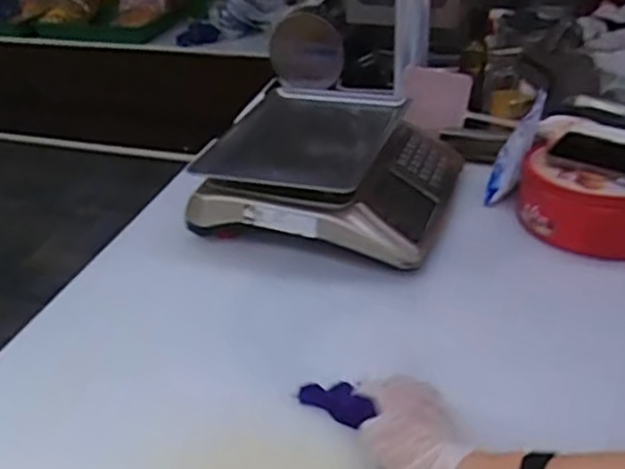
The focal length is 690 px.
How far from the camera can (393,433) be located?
0.592 metres

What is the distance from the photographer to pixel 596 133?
1.011 metres

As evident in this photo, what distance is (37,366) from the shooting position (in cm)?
82.3

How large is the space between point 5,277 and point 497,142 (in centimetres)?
180.5

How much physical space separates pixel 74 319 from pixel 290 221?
30.7 cm

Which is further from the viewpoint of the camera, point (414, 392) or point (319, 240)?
point (319, 240)

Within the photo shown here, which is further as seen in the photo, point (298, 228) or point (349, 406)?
point (298, 228)

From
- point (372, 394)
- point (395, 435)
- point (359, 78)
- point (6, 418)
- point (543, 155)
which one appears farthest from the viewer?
point (359, 78)

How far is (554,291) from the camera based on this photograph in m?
0.911

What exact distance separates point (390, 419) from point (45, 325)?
1.559ft

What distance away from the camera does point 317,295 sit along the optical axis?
893 millimetres

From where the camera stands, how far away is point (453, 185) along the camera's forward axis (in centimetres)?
107.8

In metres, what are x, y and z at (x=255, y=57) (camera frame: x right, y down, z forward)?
(-0.213, -0.659, 2.607)

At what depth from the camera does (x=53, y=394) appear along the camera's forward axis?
80.4 cm

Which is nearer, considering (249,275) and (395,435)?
(395,435)

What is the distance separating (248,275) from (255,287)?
2.0cm

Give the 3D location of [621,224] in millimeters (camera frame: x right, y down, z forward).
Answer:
(407, -13, 911)

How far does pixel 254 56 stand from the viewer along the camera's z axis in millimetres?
2590

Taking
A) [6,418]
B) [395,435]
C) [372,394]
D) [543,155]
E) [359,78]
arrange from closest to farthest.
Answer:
1. [395,435]
2. [372,394]
3. [6,418]
4. [543,155]
5. [359,78]

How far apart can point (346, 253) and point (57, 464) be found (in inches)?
17.08

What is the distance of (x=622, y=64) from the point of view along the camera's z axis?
1.372 meters

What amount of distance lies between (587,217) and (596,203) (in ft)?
0.070

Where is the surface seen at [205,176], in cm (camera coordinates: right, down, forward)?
(-14.7, -8.0, 95.1)
